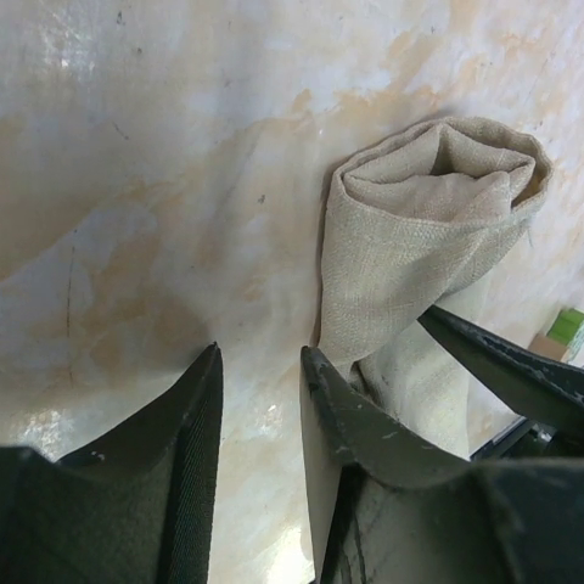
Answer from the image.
**The soft beige-cream cloth napkin at x=437, y=194 closer than 100 mm to the fingertips?**
Yes.

